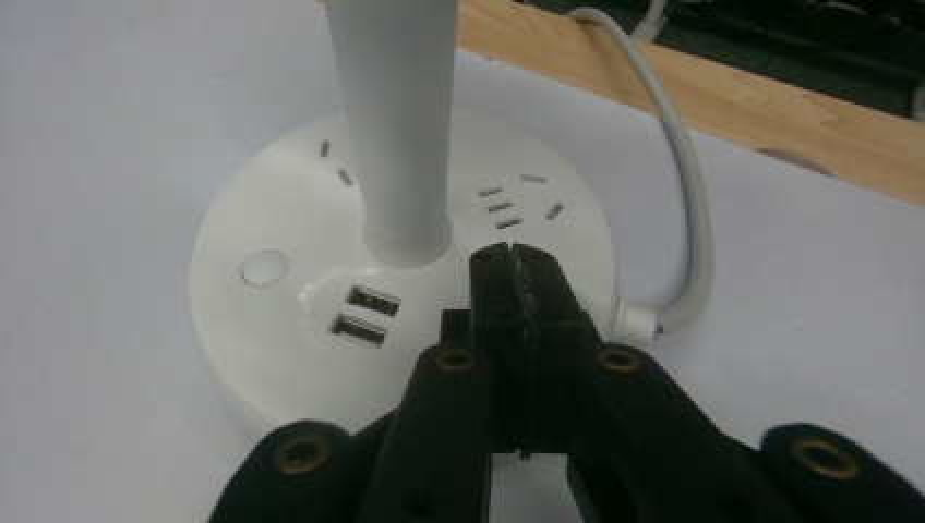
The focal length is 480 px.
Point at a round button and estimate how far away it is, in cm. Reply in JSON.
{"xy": [269, 266], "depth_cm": 12.3}
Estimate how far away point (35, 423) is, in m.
0.125
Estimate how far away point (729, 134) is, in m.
0.245
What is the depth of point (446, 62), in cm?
8.4
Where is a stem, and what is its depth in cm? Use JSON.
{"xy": [398, 131], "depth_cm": 9.2}
